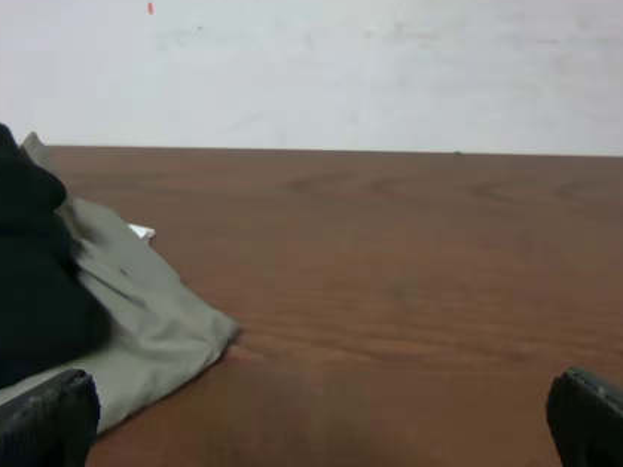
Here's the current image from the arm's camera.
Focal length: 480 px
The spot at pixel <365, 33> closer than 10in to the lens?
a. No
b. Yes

a

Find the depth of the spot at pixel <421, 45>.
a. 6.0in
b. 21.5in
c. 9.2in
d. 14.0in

b

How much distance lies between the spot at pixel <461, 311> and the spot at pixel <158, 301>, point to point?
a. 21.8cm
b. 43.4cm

a

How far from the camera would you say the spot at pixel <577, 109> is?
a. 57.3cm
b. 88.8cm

a

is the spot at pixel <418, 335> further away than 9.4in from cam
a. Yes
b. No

a

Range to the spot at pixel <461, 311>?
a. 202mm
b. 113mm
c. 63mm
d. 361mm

d

